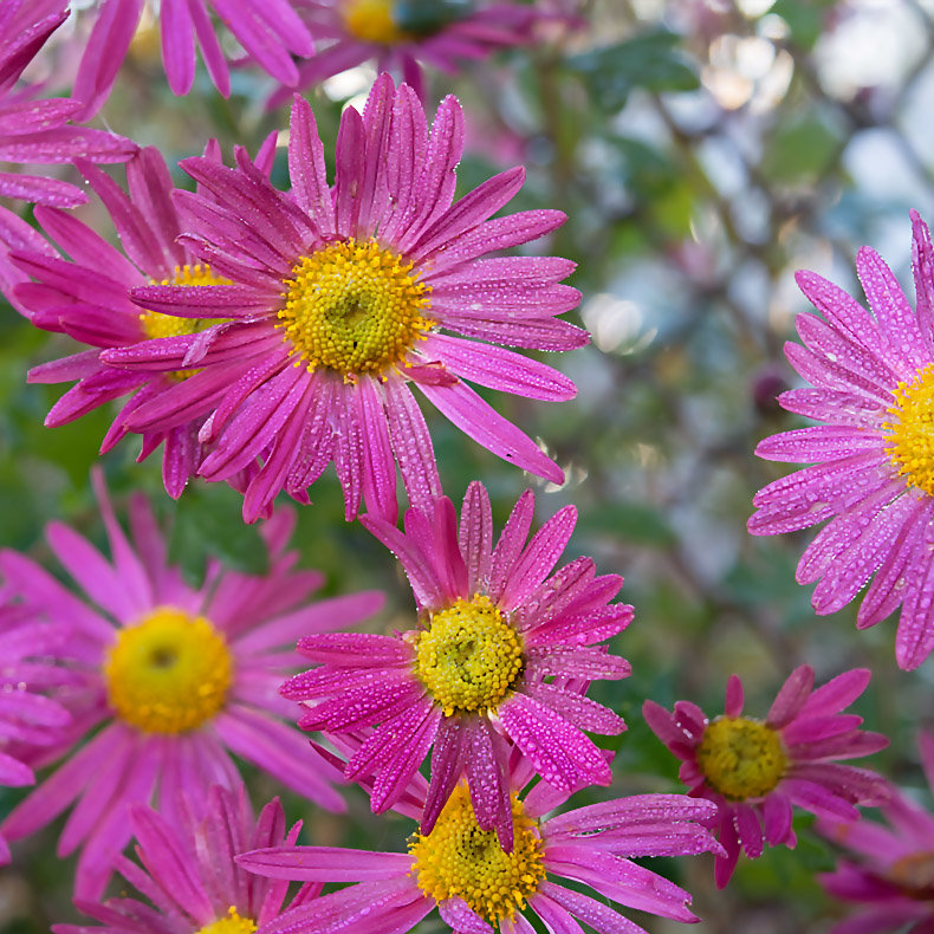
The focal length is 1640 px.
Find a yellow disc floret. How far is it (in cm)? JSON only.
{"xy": [354, 307], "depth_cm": 20.4}
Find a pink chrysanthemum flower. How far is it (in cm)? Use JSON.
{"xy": [358, 310], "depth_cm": 20.4}
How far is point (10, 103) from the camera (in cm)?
21.1
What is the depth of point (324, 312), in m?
0.202
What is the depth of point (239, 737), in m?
0.260
